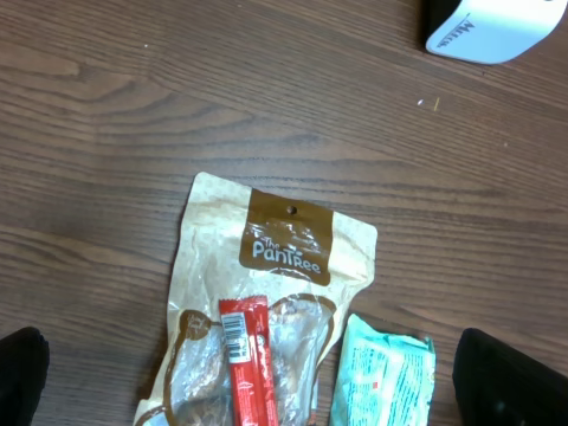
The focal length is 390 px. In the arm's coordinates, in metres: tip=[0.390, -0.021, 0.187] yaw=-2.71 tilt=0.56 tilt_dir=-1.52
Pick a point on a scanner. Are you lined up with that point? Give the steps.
Scanner: pixel (492, 27)
Where the gripper would land: (186, 277)
Error right in the picture ≈ 0.230 m
Error up in the picture ≈ 0.194 m
Picture right, in the arm's axes = (cos(yaw), sin(yaw)) = (cos(-2.71), sin(-2.71)) = (-0.908, -0.418)
Picture up, in the arm's axes = (-sin(yaw), cos(yaw)) = (0.418, -0.908)
Move = error right × picture right + error up × picture up = 0.230 × (-0.908, -0.418) + 0.194 × (0.418, -0.908) = (-0.128, -0.272) m
Target = tip + move = (0.390, -0.021) + (-0.128, -0.272) = (0.262, -0.293) m
Distance to move = √((-0.128)² + (-0.272)²) = 0.301 m
Lined up (within 0.02 m)? 0.301 ≥ 0.02, so no
